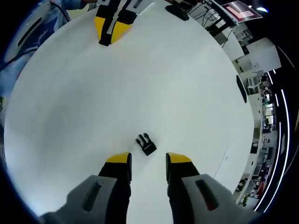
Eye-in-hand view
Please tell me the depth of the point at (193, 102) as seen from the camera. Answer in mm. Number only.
175
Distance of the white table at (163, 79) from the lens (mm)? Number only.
156
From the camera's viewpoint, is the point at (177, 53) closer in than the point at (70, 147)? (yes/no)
No
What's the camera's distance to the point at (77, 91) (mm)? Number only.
107
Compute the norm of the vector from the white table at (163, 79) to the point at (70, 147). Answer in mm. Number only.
178
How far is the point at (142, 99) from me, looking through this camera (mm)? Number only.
139
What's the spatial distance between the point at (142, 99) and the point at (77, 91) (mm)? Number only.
96
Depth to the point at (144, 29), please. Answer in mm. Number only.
157
